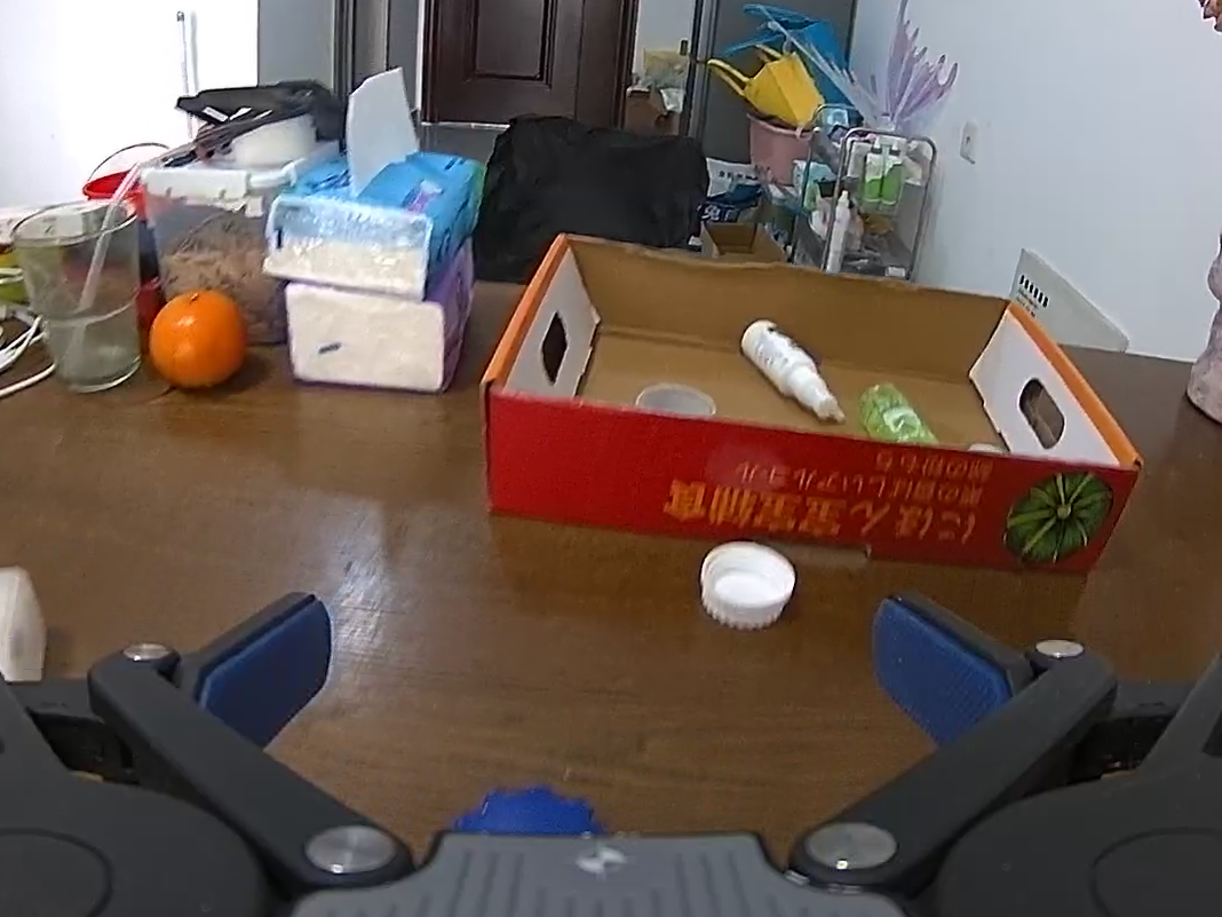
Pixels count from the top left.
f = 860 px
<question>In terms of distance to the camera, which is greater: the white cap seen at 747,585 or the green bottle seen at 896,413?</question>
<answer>green bottle</answer>
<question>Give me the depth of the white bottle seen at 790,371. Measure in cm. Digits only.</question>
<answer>53.5</answer>
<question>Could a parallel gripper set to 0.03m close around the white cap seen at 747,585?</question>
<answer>No.</answer>
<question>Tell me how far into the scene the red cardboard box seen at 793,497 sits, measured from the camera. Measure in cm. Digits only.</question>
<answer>39.3</answer>
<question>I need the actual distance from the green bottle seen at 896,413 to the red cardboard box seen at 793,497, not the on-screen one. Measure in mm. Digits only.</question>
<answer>124</answer>
